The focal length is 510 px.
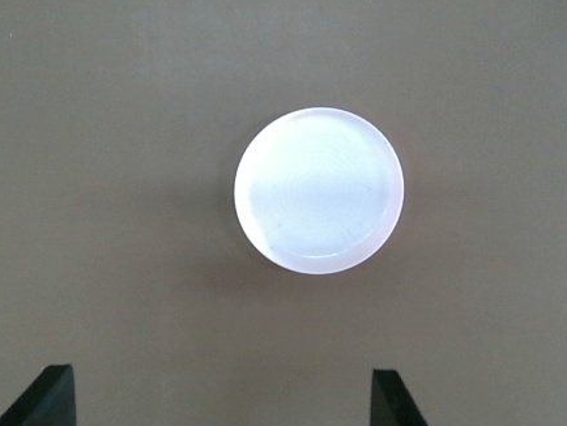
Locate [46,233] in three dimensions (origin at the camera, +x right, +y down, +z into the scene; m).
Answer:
(-0.272, 0.023, 0.568)

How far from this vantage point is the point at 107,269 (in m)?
0.58

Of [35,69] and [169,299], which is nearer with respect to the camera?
[35,69]

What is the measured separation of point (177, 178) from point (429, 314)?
33.5 centimetres

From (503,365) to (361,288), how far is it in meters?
0.20

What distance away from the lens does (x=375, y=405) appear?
0.470 feet

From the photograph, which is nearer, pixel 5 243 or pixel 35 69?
pixel 35 69

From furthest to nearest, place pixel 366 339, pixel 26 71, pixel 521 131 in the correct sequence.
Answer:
pixel 366 339 → pixel 521 131 → pixel 26 71

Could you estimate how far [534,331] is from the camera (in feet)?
2.03

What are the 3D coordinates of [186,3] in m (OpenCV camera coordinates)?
(-0.103, -0.222, 0.523)

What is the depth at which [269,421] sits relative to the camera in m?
0.63

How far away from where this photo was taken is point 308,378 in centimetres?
62.0

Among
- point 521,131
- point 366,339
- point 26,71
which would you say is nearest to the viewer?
point 26,71

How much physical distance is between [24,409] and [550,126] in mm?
591

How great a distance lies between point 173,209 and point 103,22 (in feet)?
0.70

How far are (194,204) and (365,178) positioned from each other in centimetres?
19.4

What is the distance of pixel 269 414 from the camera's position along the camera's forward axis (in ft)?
2.06

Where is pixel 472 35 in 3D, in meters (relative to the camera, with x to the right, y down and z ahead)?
(0.202, -0.190, 0.543)

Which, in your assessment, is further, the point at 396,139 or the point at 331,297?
the point at 331,297

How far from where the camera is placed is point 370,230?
1.884 ft

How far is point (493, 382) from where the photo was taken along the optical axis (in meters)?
0.63

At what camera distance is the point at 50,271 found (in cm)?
57.8

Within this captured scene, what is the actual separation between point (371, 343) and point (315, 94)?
0.30 meters
